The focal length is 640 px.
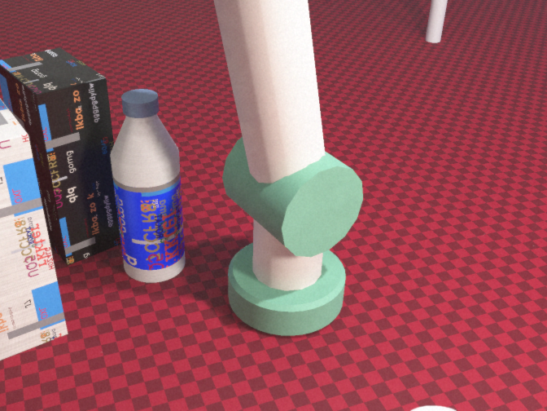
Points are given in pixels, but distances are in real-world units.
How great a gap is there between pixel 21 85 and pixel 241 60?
227mm

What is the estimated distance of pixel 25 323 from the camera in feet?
1.682

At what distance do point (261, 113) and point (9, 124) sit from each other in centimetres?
17.9

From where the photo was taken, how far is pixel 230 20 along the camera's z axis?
16.12 inches

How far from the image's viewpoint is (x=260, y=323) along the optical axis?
0.544 meters

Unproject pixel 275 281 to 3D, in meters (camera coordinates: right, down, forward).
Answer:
(0.002, 0.064, 0.544)

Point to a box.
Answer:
(67, 147)

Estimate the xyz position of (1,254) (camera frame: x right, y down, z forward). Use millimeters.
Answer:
(-201, 36, 471)

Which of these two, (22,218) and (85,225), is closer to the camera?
(22,218)

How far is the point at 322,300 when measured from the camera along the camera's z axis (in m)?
0.540

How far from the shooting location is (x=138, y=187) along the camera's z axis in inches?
21.49

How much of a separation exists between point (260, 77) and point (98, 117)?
8.02 inches

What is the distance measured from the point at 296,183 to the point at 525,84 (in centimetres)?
71.0

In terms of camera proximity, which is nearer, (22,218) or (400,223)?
(22,218)

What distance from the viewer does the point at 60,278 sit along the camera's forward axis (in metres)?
0.604

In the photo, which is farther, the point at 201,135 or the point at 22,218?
the point at 201,135

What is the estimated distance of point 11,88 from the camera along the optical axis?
569mm

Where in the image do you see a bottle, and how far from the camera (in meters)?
[147,192], 0.549 meters

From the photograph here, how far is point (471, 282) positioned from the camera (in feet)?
2.028
